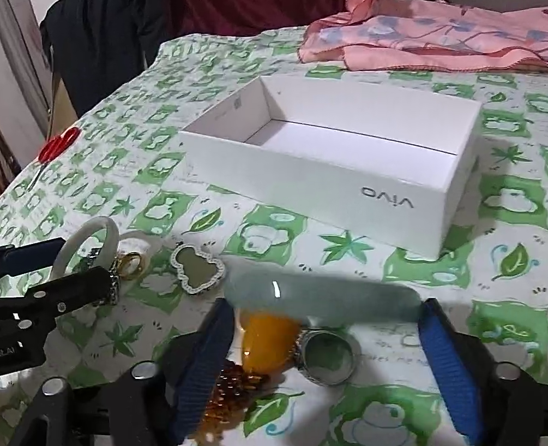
From the camera's point of view, how much farther is the surface at column 119, row 78 than the amber bead @ column 269, row 344?
A: 0.079 m
B: 0.165 m
C: 0.345 m
D: 0.724 m
D
Please estimate how far the silver pendant @ column 198, row 267 lies from the pink cloth @ column 465, row 37.
A: 0.093 m
B: 0.192 m
C: 0.396 m
D: 0.816 m
C
Judge whether the silver pendant @ column 198, row 267 lies more than 0.078 m away from the camera.
A: No
B: Yes
B
How much distance separates the camera from the pink cloth @ column 465, row 37?
A: 0.147 m
B: 0.319 m
B
How far apart are the amber bead @ column 269, row 344 and the surface at column 93, row 380 in real space, point to point?
A: 0.109 m
B: 0.044 m
C: 0.027 m
D: 0.069 m
A
Estimate the camera's range to the surface at column 108, row 343.
A: 0.080 m
B: 0.170 m
B
I'd like the distance from the camera to the surface at column 404, row 361.
A: 0.036 m
B: 0.229 m
C: 0.124 m
D: 0.067 m
C
